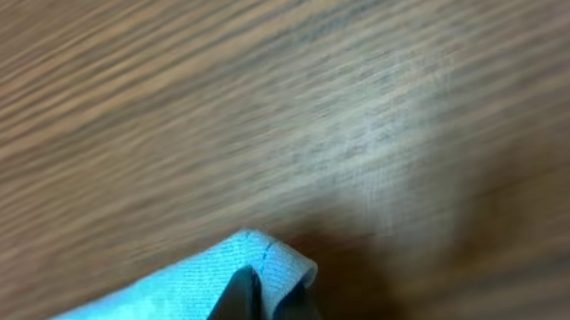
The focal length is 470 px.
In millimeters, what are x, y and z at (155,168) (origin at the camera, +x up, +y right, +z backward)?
(-3, -43, -155)

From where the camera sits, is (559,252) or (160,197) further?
(160,197)

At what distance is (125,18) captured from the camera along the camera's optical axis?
0.158m

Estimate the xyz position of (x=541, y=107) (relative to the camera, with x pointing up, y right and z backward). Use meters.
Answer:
(0.014, 0.066, -0.122)

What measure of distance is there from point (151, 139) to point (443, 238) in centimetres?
9.4

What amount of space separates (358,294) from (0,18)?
6.52 inches

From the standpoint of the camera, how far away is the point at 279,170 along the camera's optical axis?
14.2 cm

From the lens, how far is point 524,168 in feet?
0.405

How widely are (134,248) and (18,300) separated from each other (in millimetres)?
54

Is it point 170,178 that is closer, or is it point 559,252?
point 559,252

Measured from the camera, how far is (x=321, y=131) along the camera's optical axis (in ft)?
0.454

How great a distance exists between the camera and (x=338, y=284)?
137mm

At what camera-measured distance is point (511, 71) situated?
0.407ft

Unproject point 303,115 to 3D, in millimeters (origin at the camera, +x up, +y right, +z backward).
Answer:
(14, 5, -140)

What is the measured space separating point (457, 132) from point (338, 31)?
44mm

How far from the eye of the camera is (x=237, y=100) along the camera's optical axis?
0.478ft

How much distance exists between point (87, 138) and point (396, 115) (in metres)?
0.105

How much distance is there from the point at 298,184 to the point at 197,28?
0.060m

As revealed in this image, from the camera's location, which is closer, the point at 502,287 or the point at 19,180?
the point at 502,287

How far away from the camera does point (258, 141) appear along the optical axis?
5.67 inches

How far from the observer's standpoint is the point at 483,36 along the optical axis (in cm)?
12.6
